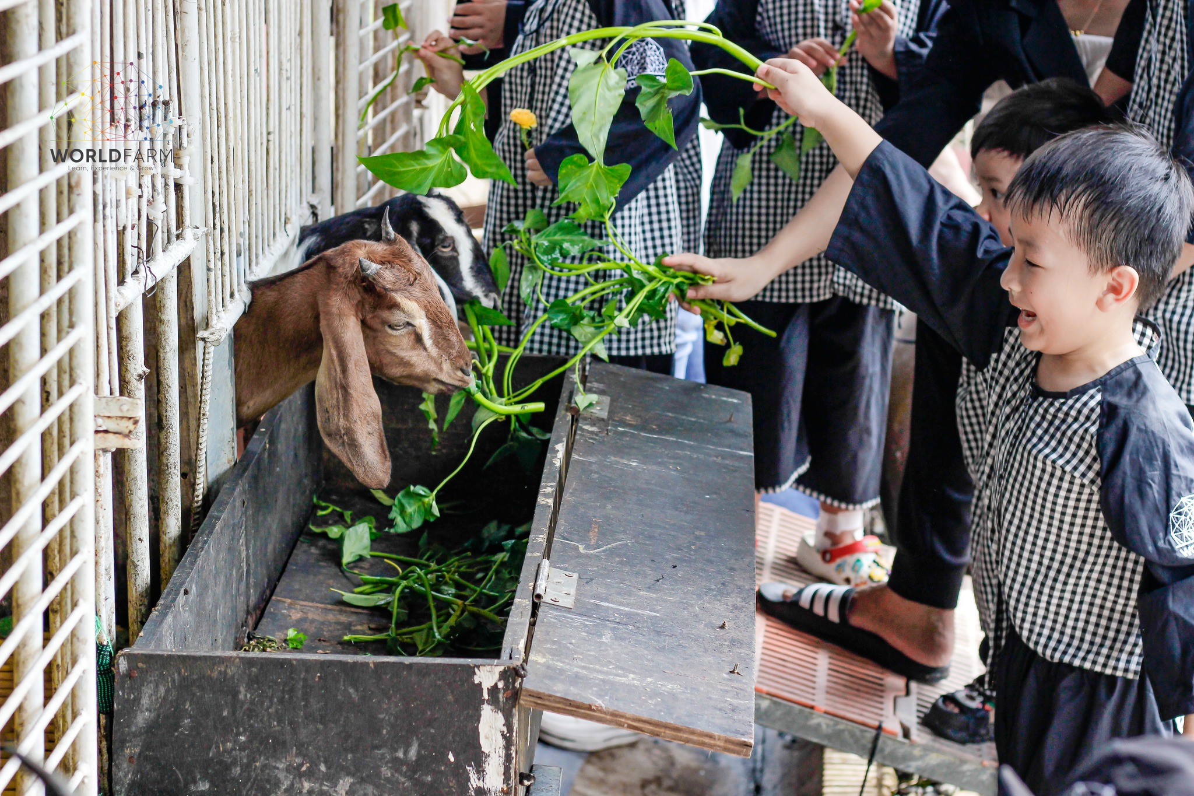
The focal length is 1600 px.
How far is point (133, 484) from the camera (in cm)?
210.0
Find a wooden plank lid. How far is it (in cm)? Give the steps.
Pixel: (655, 567)
Opposite edges: (648, 732), (662, 377)
Size in the image = √((662 - 648)² + (732 - 377)²) = 355 px
Real size ≈ 50.0 cm
Depth = focal length × real size / size in the image = 1600 × 50.0 / 355 = 225.4 cm
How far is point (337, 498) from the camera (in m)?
2.754
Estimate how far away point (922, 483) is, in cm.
300.2
